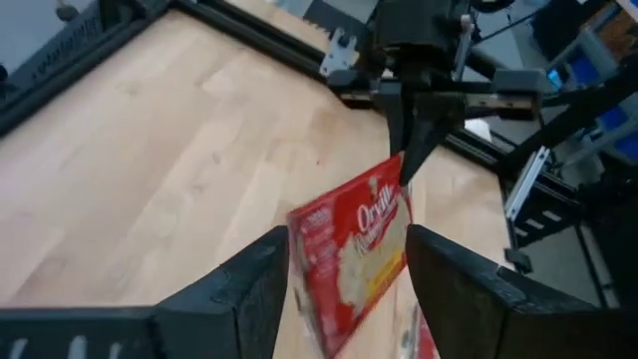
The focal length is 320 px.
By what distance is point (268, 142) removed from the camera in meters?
0.483

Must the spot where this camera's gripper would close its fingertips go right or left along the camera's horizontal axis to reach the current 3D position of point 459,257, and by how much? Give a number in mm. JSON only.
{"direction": "right", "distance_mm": 23}

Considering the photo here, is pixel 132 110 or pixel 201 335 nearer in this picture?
pixel 201 335

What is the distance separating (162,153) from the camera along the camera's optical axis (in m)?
0.406

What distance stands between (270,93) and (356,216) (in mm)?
391

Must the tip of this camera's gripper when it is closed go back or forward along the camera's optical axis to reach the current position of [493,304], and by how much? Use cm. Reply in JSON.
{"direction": "back", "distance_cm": 4.9}

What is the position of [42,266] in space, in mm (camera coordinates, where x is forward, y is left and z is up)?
(295, 258, -78)

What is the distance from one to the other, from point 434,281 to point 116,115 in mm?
449

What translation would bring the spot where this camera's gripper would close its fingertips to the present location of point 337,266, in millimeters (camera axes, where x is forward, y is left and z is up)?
(76, 1, -29)

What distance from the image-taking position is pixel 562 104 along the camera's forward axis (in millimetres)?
547

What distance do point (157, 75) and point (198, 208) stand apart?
225 millimetres

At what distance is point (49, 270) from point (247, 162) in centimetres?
24.1

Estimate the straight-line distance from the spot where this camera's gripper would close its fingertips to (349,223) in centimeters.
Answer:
9.0

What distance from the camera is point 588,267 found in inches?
80.93

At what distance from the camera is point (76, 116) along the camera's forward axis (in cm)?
38.7

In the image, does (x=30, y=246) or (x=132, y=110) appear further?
(x=132, y=110)

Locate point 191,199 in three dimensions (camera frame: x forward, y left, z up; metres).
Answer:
(0.388, 0.156, -0.021)

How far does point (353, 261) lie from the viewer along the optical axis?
20.0 cm

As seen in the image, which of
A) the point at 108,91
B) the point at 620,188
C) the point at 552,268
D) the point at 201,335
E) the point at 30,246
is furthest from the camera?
the point at 552,268

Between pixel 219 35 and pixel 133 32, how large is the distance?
0.455 ft

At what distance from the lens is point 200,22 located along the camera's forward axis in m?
0.566

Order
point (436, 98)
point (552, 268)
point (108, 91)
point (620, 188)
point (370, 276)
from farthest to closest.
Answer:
point (552, 268)
point (620, 188)
point (108, 91)
point (436, 98)
point (370, 276)

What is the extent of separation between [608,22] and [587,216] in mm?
2846

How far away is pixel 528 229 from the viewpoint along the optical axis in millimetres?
775

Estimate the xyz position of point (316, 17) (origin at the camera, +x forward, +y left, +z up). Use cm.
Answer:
(72.7, 1.2, 37.4)

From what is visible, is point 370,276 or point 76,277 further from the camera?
point 76,277

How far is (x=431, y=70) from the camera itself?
0.866 feet
